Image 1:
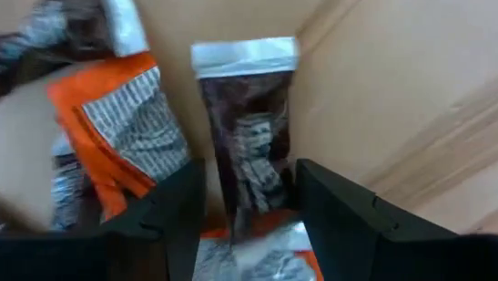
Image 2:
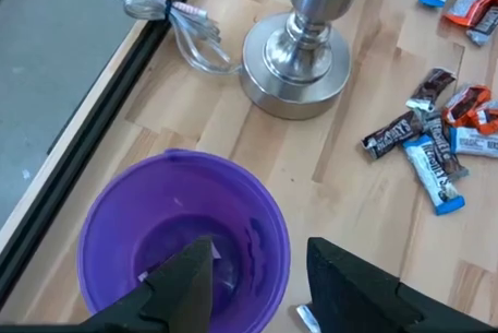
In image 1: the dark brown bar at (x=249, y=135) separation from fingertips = 0.8 inches
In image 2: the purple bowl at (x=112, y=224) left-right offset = left: 4.1 inches
